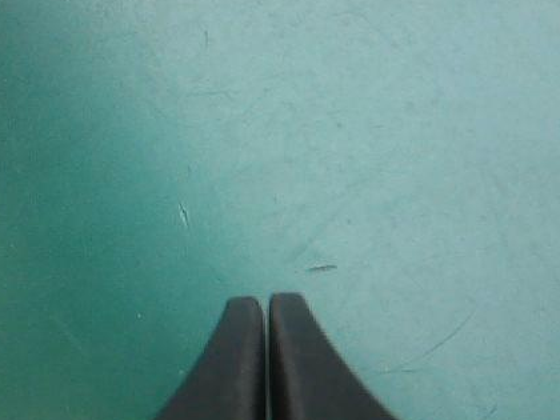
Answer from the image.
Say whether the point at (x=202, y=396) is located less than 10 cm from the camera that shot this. yes
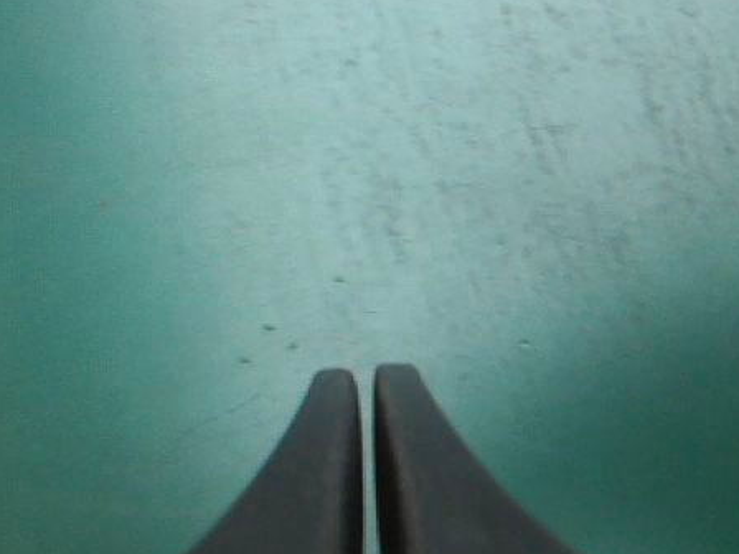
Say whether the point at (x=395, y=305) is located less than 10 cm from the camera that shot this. no
